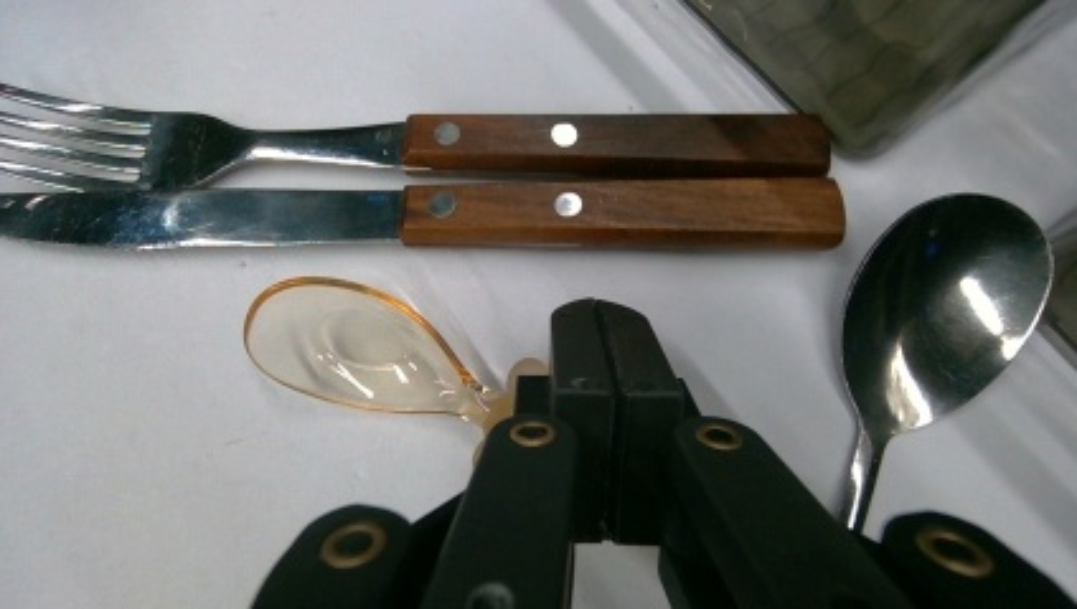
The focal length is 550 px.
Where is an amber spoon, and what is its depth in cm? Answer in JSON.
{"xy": [349, 356], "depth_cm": 11.8}
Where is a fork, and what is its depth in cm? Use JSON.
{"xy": [191, 145], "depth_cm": 13.1}
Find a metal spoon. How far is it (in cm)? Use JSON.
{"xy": [938, 305], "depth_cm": 10.8}
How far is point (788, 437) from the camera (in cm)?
11.4
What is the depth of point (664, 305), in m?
0.122
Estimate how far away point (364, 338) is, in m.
0.119
